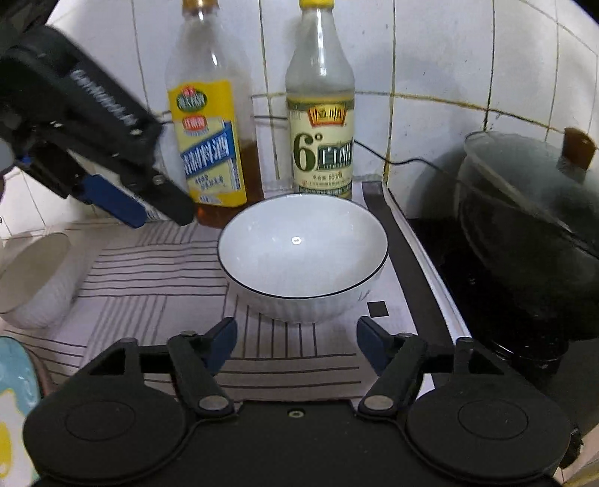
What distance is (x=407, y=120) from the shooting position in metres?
0.301

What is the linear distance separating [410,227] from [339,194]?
0.090 meters

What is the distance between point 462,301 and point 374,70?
264 millimetres

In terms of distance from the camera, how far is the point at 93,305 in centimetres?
21.9

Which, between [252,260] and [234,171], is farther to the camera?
[234,171]

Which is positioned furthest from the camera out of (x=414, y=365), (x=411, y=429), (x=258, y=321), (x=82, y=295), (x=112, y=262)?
(x=112, y=262)

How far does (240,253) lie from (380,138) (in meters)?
0.235

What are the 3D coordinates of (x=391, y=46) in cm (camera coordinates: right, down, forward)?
(11.0, -24.0, 23.9)

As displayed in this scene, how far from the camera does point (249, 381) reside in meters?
0.169

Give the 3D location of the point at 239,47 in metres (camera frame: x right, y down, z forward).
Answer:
(-0.051, -0.195, 0.203)

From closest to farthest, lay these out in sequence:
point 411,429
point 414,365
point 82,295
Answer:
point 411,429 < point 414,365 < point 82,295

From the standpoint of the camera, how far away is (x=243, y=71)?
228 mm

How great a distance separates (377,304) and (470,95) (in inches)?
12.09

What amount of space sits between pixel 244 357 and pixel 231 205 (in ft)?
0.507

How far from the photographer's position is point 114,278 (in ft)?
0.814

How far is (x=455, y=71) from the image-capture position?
0.823 feet

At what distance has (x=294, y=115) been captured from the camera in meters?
0.229

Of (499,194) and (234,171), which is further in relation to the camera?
(234,171)

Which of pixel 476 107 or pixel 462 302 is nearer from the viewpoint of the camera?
pixel 462 302

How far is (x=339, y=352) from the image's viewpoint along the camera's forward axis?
0.602ft

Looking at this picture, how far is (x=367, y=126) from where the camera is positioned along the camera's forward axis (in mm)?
307

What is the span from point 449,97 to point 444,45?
2.83 inches

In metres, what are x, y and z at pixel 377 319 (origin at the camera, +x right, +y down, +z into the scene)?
(0.063, 0.047, 0.204)
